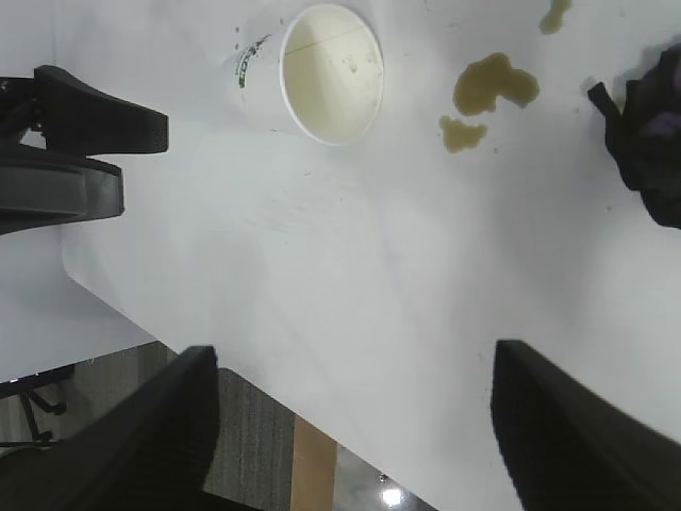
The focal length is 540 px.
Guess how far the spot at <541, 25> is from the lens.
Approximately 30.8 centimeters
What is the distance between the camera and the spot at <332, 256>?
Approximately 42.7 centimeters
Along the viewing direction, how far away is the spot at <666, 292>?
Approximately 27.9 centimeters
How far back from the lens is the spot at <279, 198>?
Approximately 46.1 centimeters
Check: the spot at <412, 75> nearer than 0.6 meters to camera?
Yes
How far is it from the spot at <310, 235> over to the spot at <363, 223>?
Approximately 5.7 centimeters
